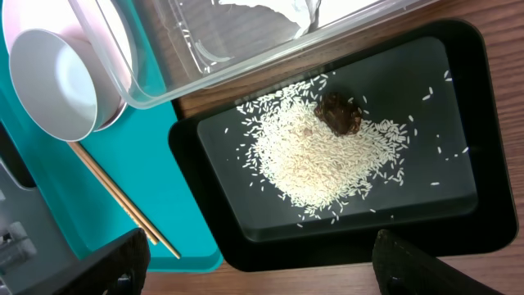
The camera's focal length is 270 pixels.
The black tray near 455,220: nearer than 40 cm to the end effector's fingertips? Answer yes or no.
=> yes
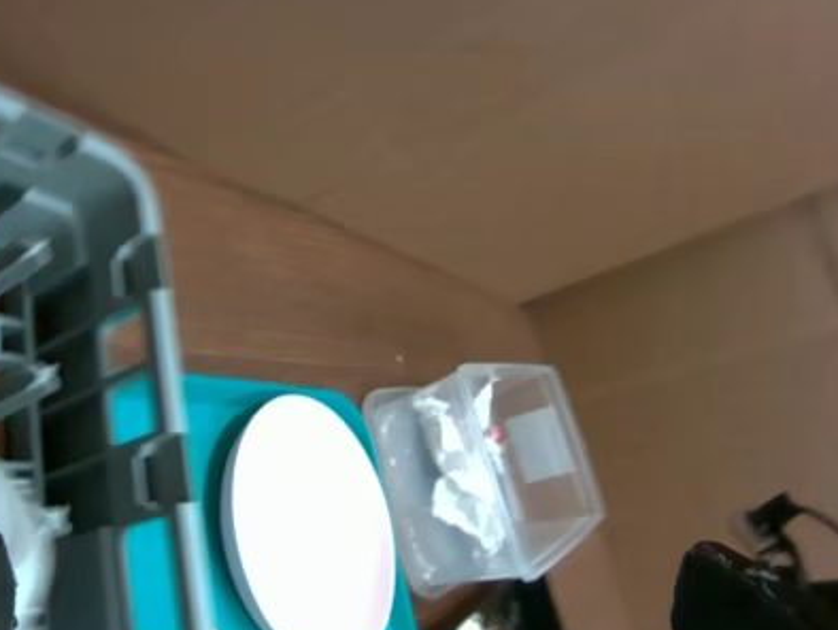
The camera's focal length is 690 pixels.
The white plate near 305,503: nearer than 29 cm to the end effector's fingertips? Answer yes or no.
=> no
